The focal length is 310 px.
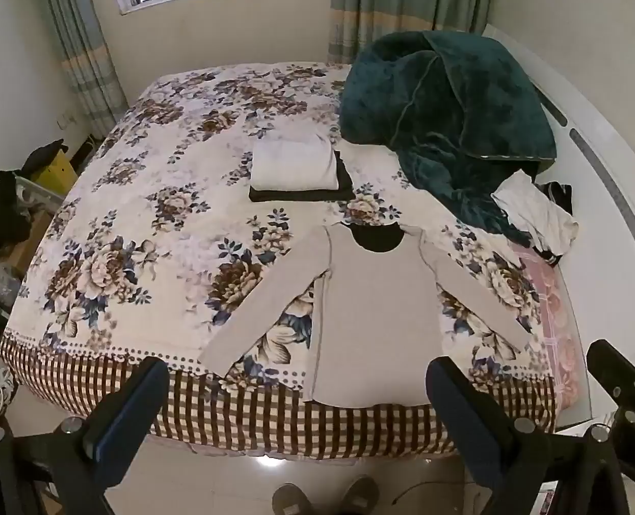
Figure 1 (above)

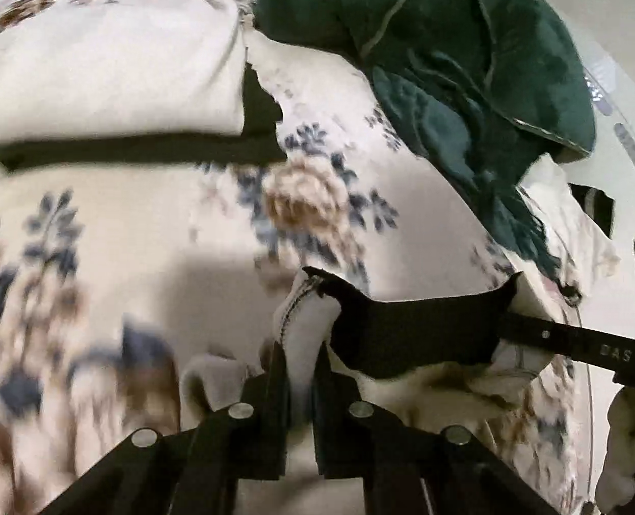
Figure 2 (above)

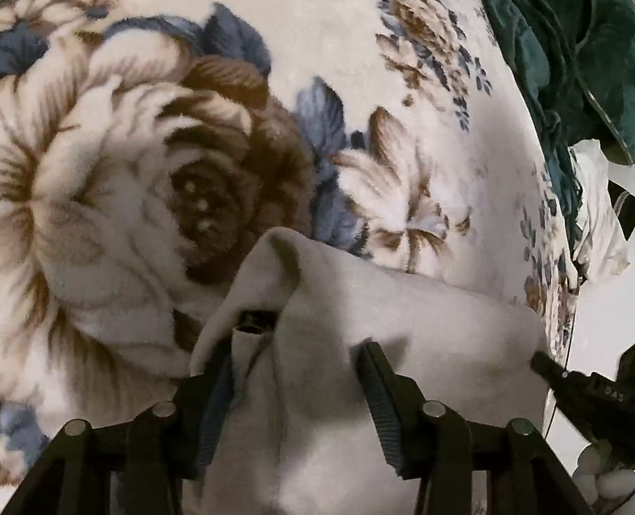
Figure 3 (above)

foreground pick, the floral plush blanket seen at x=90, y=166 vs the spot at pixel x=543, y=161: floral plush blanket seen at x=90, y=166
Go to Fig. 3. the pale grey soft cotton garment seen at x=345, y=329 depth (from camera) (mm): 118
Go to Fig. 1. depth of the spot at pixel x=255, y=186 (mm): 798
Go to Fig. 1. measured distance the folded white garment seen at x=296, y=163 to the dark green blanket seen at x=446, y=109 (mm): 501
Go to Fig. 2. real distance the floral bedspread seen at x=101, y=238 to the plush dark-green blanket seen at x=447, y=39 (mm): 581
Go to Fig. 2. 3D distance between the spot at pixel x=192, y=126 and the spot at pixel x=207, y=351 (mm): 177
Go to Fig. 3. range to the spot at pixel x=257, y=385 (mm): 108
